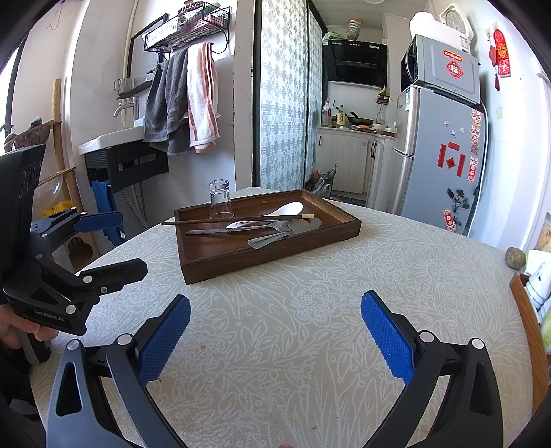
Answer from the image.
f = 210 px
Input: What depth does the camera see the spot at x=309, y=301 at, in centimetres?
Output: Looks like 21.6 cm.
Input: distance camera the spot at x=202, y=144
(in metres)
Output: The spot at x=202, y=144 sits about 0.631 m away.
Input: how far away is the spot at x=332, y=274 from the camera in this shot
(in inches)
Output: About 10.1 in from the camera.
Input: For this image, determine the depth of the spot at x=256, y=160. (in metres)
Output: Looks like 1.007 m.
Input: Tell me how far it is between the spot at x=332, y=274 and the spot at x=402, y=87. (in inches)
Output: Just about 46.6 in.
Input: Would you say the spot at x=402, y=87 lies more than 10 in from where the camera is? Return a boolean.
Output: True
